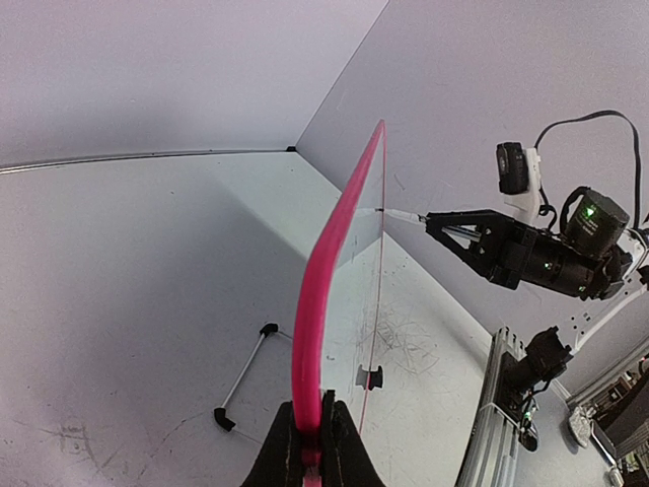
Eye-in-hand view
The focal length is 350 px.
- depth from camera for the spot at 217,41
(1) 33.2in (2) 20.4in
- 2
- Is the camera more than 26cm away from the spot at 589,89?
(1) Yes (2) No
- 1
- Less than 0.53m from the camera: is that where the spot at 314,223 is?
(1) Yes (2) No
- 2
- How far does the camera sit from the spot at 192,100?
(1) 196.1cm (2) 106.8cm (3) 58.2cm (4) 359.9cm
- 3
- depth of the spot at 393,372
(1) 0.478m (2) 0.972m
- 1
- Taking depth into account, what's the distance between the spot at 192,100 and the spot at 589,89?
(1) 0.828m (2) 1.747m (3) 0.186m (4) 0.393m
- 1
